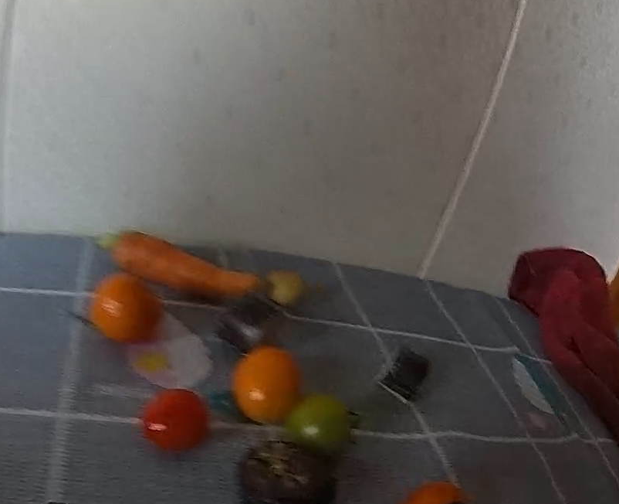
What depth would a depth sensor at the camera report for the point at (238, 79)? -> Looks like 34.5 cm.
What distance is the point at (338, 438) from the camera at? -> 21.5 cm from the camera.
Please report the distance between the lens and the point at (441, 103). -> It's 41.4 cm away.
